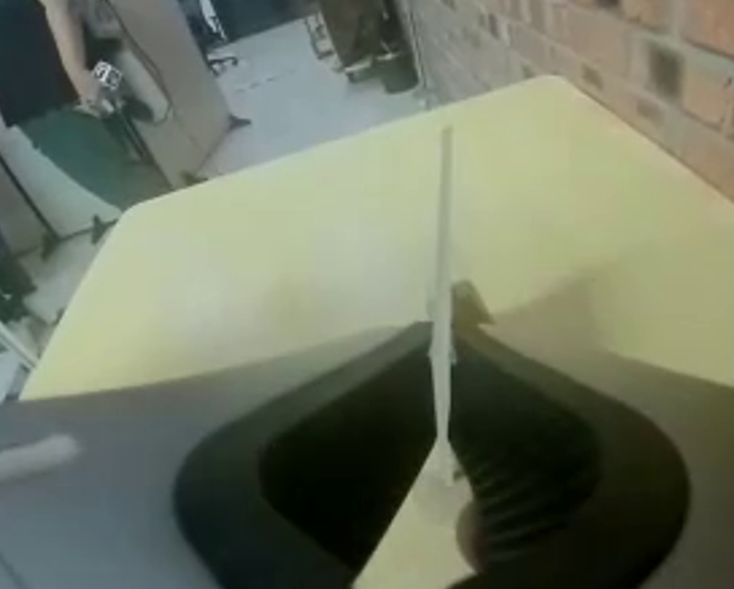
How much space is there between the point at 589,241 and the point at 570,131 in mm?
150

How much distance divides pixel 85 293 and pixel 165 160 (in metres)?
1.896

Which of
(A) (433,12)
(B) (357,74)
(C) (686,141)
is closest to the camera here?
(C) (686,141)

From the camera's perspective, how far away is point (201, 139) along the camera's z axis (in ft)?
7.677

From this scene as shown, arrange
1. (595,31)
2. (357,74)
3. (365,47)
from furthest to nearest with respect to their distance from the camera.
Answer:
(357,74)
(365,47)
(595,31)

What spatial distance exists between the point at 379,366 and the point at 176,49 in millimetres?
2717

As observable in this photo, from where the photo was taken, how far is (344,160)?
0.449 metres

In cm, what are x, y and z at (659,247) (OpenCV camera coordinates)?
(19.4, -1.8, 23.6)

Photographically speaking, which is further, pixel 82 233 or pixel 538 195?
pixel 82 233

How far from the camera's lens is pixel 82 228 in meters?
2.309

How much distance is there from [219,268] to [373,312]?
0.171 meters

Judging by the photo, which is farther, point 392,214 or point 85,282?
point 85,282

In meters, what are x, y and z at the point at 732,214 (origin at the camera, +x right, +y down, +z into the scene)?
(0.255, -0.034, 0.220)

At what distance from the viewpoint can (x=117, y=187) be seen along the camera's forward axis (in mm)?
1534

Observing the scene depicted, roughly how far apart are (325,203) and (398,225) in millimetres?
94

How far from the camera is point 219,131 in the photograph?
254.7 cm

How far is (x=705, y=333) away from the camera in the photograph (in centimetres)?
19.3

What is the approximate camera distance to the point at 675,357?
195 millimetres

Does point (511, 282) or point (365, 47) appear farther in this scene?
point (365, 47)

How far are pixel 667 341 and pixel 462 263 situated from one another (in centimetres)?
14.7

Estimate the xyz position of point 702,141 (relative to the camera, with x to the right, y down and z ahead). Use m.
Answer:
(0.248, -0.093, 0.226)

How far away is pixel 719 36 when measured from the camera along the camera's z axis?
0.158 meters

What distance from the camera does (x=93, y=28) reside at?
122.4cm
